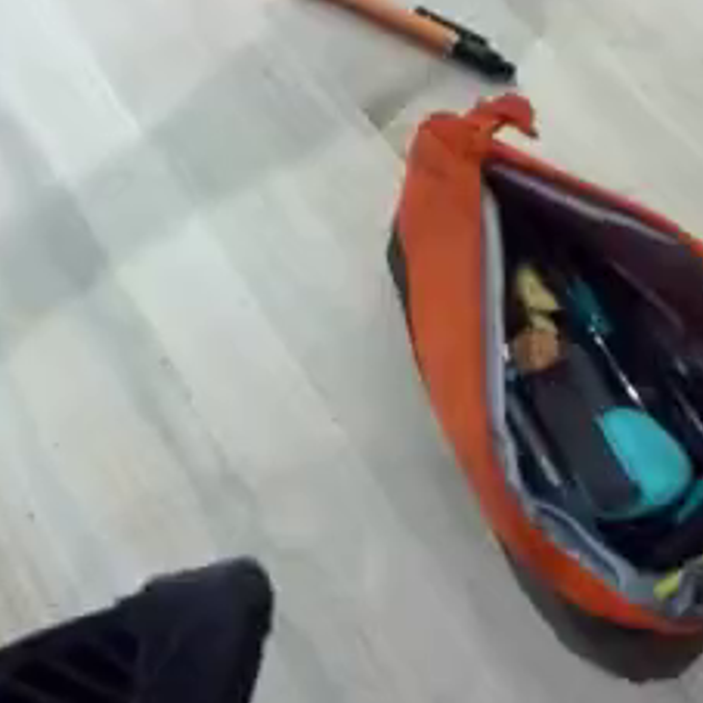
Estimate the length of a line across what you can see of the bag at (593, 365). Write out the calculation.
Actual size ≈ 20.6 cm
Edges: (489, 104), (699, 630)
Size in the image = √((699 − 489)² + (630 − 104)²) = 566 px
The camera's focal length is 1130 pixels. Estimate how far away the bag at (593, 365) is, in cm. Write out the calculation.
Depth = focal length × actual size / size in the image = 1130 × 20.6 / 566 = 41.1 cm
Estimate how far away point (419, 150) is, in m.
0.437
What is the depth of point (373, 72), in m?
0.543
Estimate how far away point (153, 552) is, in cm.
45.5
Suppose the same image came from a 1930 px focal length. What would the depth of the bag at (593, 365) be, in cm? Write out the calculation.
Depth = focal length × actual size / size in the image = 1930 × 20.6 / 566 = 70.2 cm
